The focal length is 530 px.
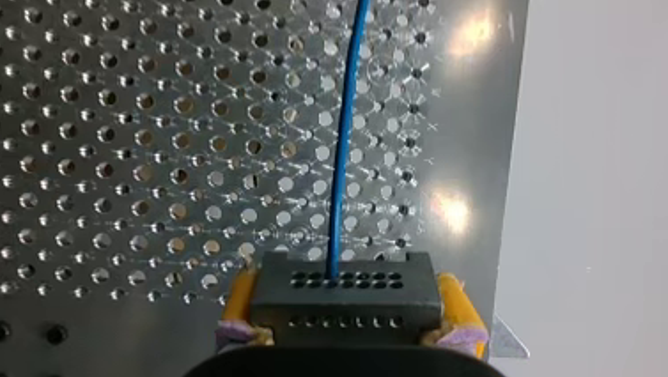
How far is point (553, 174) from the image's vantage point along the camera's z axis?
34.3 cm

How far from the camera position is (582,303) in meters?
0.353

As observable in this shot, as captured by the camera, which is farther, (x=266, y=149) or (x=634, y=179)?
(x=634, y=179)

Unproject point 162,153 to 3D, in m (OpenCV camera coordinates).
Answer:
(-0.096, -0.020, 0.302)

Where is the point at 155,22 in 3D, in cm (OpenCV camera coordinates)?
(-9.7, -9.1, 29.7)

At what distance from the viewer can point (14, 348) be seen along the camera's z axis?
30.1 centimetres

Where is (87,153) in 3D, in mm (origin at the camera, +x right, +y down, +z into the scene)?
(-137, -19, 300)

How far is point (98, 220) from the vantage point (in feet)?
0.986

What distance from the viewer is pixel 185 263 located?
12.03 inches

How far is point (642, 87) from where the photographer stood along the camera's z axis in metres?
0.345

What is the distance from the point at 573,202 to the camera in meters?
0.346

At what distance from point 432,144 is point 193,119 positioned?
0.138 meters

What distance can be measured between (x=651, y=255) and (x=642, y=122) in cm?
8.9

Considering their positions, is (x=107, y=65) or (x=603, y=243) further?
(x=603, y=243)

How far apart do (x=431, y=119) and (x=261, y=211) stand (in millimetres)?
113

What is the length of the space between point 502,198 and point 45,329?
0.900 feet

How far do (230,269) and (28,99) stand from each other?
143mm

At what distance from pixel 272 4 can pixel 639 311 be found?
0.310 meters

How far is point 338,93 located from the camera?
30.6cm

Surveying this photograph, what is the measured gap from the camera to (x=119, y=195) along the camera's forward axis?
301 mm

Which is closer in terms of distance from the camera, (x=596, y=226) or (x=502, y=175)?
(x=502, y=175)
